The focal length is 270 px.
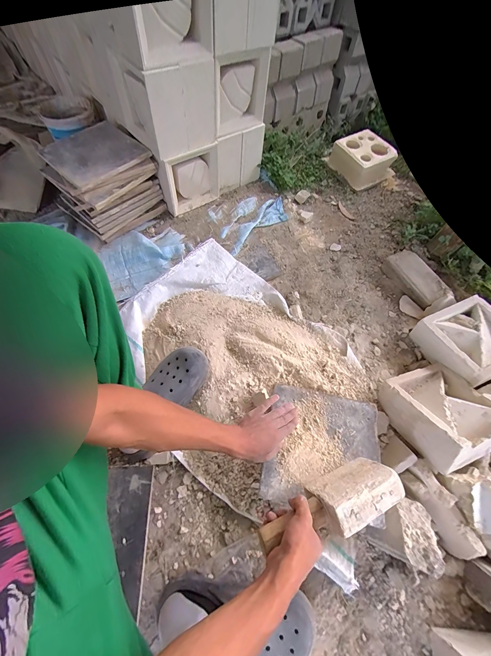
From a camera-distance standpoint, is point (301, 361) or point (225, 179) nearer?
point (301, 361)

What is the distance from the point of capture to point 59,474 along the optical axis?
0.990 feet

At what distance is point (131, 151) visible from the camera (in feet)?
2.548

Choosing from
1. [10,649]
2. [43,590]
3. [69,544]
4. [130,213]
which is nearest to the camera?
[10,649]

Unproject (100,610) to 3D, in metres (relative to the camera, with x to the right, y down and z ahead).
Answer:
(-0.159, 0.311, 0.295)

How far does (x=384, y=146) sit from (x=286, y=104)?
0.454 metres

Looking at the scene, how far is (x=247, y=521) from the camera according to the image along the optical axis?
22.50 inches

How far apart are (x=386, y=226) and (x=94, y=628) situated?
4.111 ft

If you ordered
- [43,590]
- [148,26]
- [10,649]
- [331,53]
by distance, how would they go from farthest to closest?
[331,53]
[148,26]
[43,590]
[10,649]

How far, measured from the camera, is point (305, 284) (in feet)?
2.916

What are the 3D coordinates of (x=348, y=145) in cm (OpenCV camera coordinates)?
(43.6, -77.2, 113.7)

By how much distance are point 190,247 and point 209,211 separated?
212mm

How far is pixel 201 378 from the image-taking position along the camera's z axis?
62.2 centimetres

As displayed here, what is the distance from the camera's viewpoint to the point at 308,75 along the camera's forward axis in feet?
3.311

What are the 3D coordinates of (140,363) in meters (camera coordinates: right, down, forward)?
(-0.275, 0.093, 0.703)

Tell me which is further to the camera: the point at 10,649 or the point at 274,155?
the point at 274,155

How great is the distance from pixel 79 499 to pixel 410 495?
0.606 meters

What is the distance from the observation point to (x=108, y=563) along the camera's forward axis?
13.06 inches

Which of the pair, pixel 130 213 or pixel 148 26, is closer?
pixel 148 26

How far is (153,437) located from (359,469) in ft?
1.242

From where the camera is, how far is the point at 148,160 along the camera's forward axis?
2.662 ft

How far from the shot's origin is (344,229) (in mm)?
1023

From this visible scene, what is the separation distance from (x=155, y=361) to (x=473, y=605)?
2.738 ft
